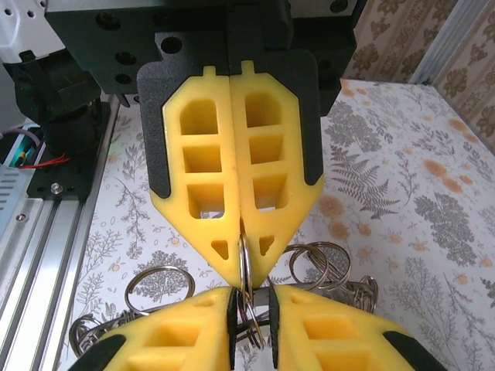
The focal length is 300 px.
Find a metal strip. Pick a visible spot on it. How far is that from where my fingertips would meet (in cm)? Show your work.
Where the fingertips would meet: at (253, 300), depth ~ 9.3 cm
Metal strip: at (461, 25), depth ~ 68.3 cm
Ahead = object depth - fingertip depth = 68.3 - 9.3 = 59.0 cm
Right of the fingertips ~ 48.3 cm
Down from the fingertips ~ -40.2 cm
Distance = sqrt(ahead**2 + right**2 + down**2) = sqrt(59.0**2 + 48.3**2 + (-40.2)**2) = 86.2 cm
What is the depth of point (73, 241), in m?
0.352
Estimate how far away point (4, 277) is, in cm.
31.4
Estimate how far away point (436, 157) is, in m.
0.555
